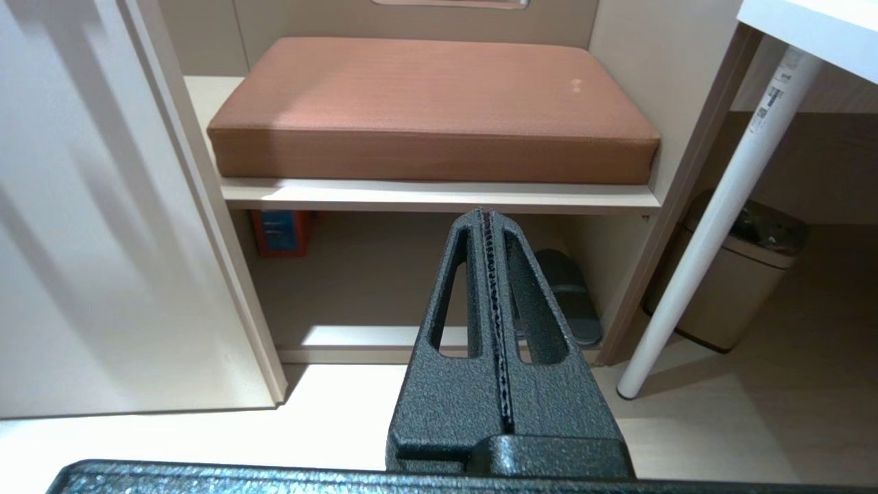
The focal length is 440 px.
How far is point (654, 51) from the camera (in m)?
0.716
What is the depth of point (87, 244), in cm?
58.6
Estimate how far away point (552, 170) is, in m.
0.711
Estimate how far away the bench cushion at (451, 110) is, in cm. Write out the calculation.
Actual size ≈ 68.1 cm
Edges: (221, 106), (641, 114)
Size in the image = √((641 − 221)² + (114 − 106)²) = 420 px
Depth = focal length × actual size ÷ size in the image = 440 × 68.1 ÷ 420 = 71.3 cm
